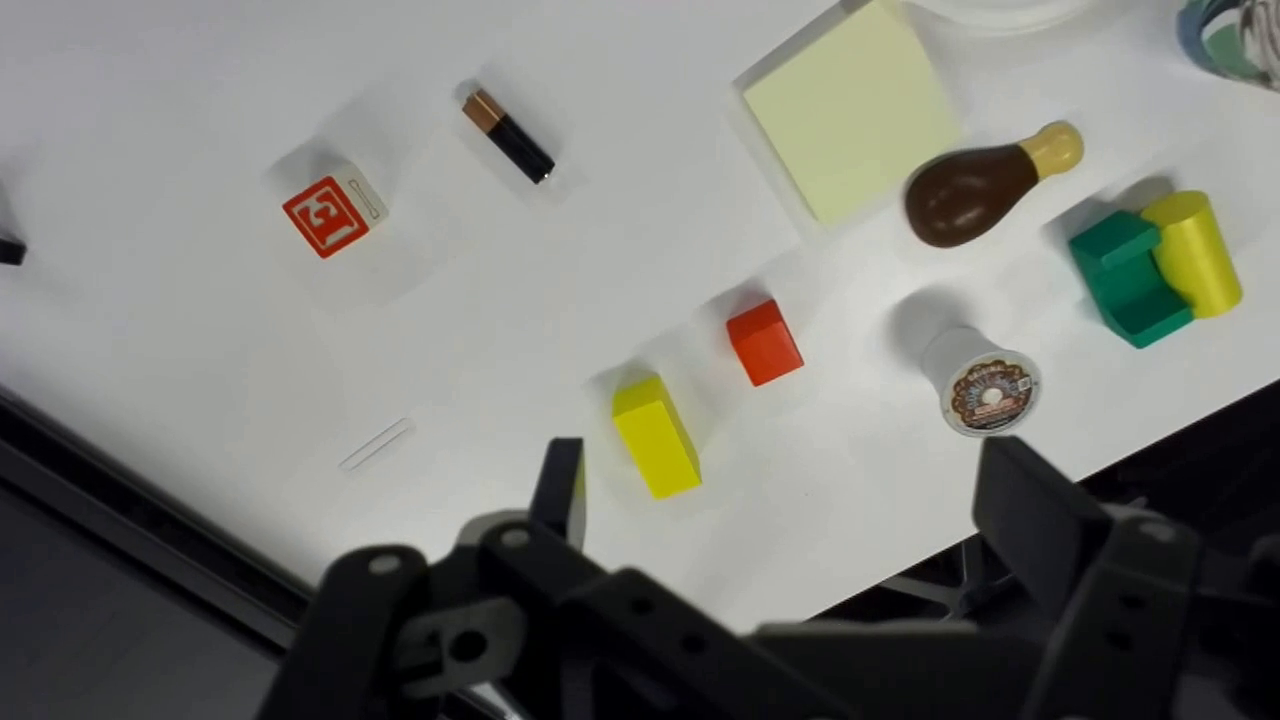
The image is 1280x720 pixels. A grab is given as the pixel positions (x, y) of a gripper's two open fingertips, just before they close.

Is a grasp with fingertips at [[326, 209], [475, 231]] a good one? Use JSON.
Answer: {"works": false, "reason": "finger_hits_object"}

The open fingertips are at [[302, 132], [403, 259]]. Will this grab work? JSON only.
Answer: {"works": true}

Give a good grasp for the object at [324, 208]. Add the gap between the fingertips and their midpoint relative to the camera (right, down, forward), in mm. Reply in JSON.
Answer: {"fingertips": [[274, 180], [412, 223]], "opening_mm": 65, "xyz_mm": [-144, -78, 353]}

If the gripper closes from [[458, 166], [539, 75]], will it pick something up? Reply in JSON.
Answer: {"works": true}

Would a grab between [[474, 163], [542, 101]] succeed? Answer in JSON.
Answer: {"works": true}

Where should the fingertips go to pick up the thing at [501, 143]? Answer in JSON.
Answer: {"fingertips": [[485, 161], [537, 108]]}

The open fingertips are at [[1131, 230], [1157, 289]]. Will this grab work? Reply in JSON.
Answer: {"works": false, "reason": "too_narrow"}

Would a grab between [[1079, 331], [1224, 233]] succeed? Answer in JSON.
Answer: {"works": true}

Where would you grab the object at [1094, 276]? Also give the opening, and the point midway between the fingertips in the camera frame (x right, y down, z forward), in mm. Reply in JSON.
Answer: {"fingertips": [[1062, 311], [1223, 210]], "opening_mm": 85, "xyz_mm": [251, -52, 373]}

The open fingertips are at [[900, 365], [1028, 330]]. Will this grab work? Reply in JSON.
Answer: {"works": true}

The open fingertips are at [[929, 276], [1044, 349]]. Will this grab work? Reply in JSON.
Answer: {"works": false, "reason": "slips"}

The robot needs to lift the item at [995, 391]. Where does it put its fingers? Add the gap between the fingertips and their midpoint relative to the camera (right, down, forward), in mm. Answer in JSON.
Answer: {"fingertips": [[909, 406], [1021, 320]], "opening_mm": 71, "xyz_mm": [171, 0, 392]}

